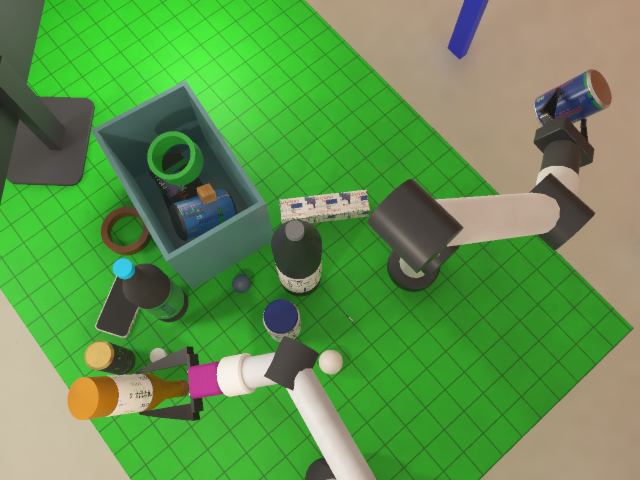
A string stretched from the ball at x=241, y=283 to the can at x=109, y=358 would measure 285 mm.
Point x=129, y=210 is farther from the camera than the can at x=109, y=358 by 202 mm.
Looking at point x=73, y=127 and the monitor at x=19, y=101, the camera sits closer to the monitor at x=19, y=101.
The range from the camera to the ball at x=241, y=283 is 1141 mm.
